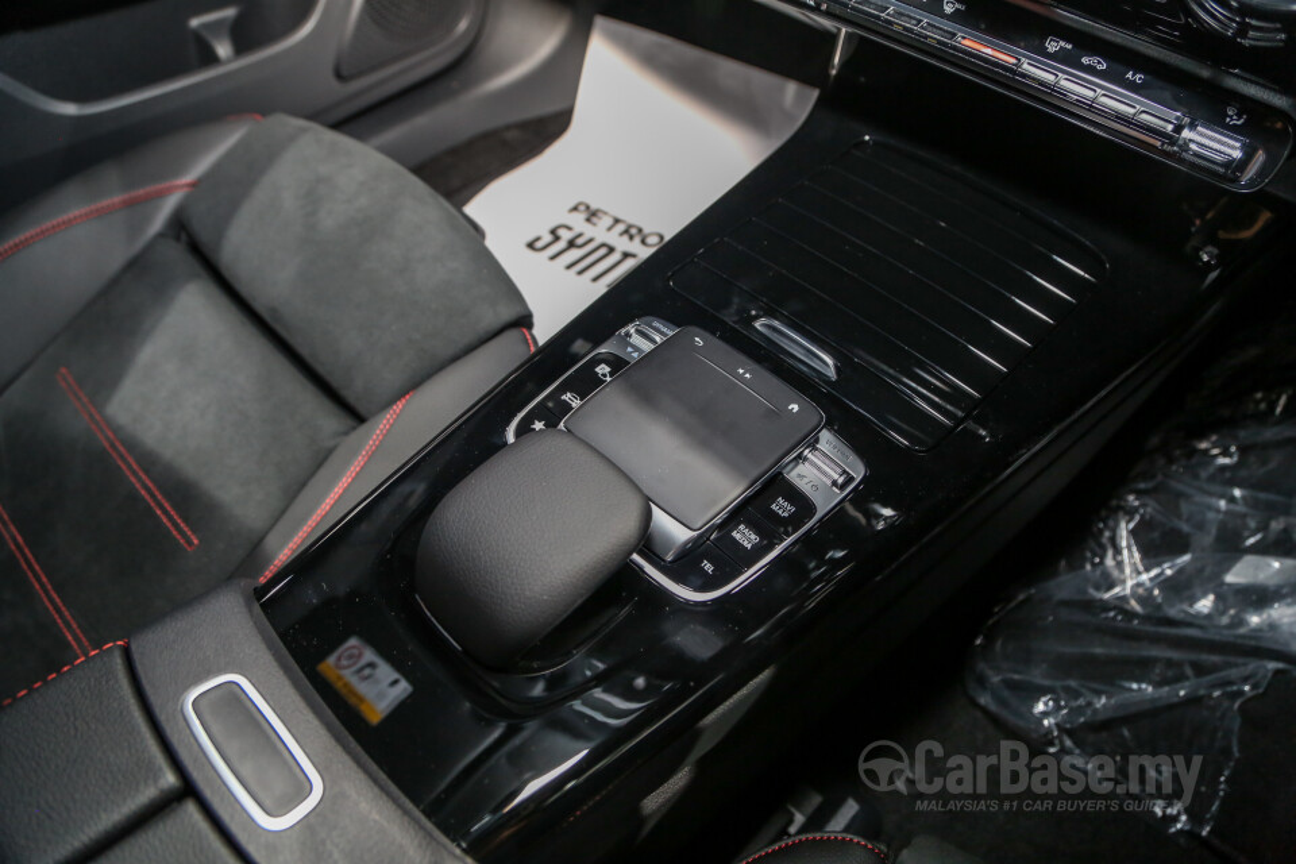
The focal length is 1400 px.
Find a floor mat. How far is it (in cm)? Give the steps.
Location: (632, 164)
Endpoints: (508, 272), (751, 66)
Apparent size = sqrt((751 - 508)^2 + (272 - 66)^2) = 319 px
Actual size ≈ 22.7 cm
Distance from the camera = focal length * actual size / apparent size = 1400 * 22.7 / 319 = 99.6 cm
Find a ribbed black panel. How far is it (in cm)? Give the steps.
Location: (898, 284)
Endpoints: (675, 272), (1080, 300)
Apparent size = sqrt((1080 - 675)^2 + (300 - 272)^2) = 406 px
Actual size ≈ 20.5 cm
Distance from the camera = focal length * actual size / apparent size = 1400 * 20.5 / 406 = 70.7 cm
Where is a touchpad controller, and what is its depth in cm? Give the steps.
Location: (694, 429)
Endpoints: (567, 429), (821, 413)
Apparent size = sqrt((821 - 567)^2 + (429 - 413)^2) = 255 px
Actual size ≈ 11.5 cm
Distance from the camera = focal length * actual size / apparent size = 1400 * 11.5 / 255 = 63.1 cm
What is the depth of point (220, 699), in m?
0.58
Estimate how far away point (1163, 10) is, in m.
0.65
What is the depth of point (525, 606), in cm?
56.5
